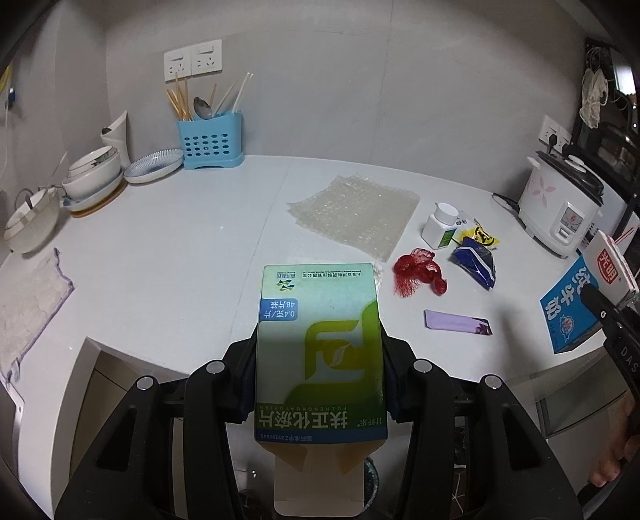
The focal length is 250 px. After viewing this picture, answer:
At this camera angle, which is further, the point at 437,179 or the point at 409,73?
the point at 437,179

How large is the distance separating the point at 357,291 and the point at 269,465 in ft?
3.323

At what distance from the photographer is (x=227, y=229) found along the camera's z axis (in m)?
0.365

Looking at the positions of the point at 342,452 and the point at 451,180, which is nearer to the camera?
the point at 342,452

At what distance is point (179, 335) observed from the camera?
0.232 meters

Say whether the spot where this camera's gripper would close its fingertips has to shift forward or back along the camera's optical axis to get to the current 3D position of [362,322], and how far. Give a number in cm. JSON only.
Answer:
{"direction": "back", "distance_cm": 3.9}

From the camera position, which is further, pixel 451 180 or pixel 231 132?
pixel 451 180

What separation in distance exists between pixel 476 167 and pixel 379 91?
0.347 metres

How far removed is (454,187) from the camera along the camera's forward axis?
574mm

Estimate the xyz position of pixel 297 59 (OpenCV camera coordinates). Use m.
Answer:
(-0.044, -0.459, 0.412)

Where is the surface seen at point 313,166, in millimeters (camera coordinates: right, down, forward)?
(-9, -232, 557)

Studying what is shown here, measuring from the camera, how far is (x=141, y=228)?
358 millimetres

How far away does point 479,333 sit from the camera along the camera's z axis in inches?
10.16

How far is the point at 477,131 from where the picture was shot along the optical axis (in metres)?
0.482

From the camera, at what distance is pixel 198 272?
0.299m

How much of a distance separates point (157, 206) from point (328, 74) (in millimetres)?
467

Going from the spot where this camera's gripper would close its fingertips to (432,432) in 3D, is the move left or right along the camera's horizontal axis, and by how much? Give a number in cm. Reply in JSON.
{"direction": "right", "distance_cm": 3.0}

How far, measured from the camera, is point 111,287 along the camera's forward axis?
0.262 m

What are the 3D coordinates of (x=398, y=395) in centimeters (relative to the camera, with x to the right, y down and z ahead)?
(2.6, 4.2, 6.7)

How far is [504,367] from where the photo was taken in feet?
0.728

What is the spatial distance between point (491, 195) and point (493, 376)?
739 mm

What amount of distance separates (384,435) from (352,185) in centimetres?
48.1

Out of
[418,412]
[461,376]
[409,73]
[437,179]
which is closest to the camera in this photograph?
[418,412]

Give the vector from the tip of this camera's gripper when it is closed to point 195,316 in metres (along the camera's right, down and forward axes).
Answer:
(-0.138, 0.025, 0.122)

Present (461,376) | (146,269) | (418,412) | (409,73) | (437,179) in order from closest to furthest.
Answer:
(418,412)
(461,376)
(146,269)
(409,73)
(437,179)

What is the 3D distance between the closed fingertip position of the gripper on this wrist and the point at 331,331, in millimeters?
42

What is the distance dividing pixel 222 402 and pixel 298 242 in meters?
0.299
